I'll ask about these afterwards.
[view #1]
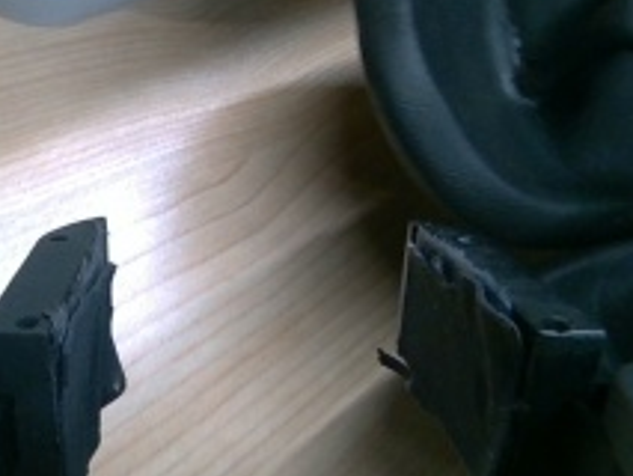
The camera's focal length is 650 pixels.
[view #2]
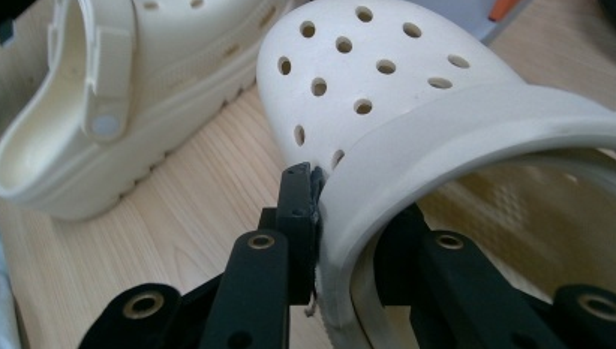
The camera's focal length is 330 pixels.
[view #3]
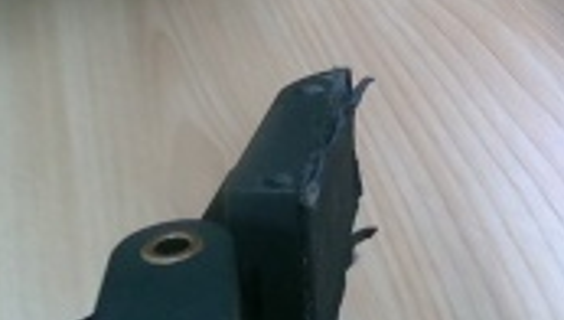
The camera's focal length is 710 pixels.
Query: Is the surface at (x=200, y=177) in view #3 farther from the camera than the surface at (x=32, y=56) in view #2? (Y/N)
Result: N
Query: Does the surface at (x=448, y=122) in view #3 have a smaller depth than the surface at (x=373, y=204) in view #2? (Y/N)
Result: N
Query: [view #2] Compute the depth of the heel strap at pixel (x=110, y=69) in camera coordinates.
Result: 17.9 centimeters
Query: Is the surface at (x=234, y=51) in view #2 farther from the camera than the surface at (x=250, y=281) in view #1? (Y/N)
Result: Y
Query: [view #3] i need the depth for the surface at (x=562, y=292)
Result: 19.8 centimeters
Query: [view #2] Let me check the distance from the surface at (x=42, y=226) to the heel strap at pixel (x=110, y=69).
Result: 16.9 centimeters
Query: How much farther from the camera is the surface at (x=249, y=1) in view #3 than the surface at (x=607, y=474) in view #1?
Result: 24.6 centimeters
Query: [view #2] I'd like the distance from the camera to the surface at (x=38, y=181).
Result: 20.7 centimeters
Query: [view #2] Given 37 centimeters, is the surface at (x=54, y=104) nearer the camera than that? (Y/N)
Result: Y
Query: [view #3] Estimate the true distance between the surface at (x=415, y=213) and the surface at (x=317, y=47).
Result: 9.1 centimeters
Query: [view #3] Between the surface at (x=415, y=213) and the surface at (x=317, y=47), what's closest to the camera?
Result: the surface at (x=415, y=213)
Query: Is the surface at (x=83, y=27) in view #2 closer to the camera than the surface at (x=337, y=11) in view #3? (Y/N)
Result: Y
